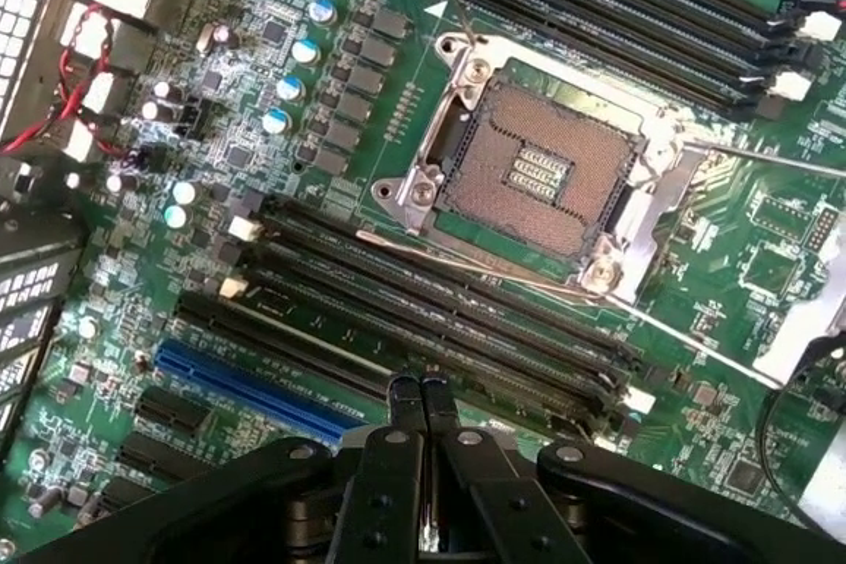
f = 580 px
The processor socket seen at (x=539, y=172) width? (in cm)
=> 5.9
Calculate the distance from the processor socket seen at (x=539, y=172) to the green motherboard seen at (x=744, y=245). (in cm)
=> 7.9
